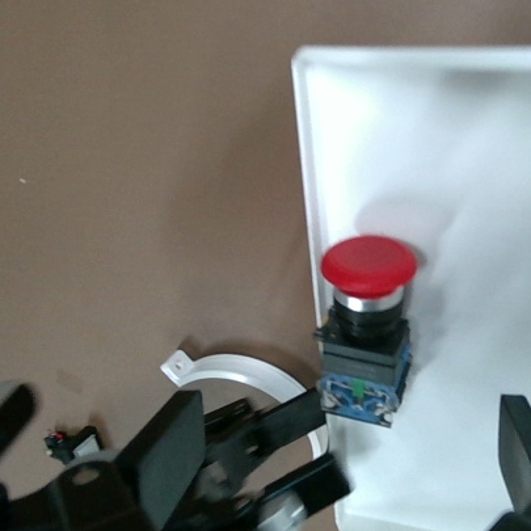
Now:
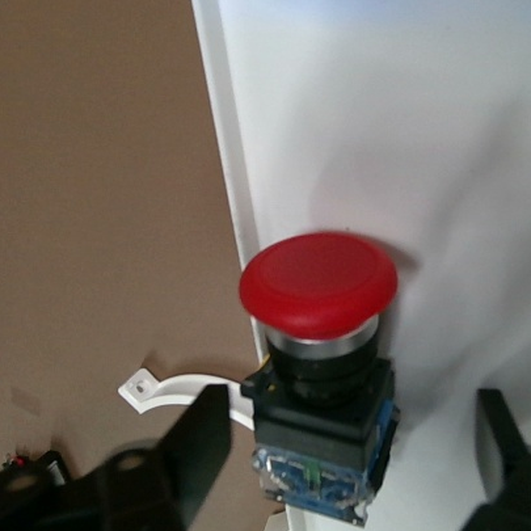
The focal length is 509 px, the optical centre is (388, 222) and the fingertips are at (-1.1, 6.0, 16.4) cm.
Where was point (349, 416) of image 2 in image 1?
[385, 350]
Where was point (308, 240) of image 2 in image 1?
[360, 240]
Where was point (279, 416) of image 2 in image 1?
[339, 351]
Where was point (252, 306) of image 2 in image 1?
[328, 275]
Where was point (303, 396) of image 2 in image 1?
[356, 337]
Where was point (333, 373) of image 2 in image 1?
[377, 321]
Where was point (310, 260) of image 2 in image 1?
[363, 250]
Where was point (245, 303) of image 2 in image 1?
[324, 274]
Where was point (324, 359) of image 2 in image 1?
[372, 312]
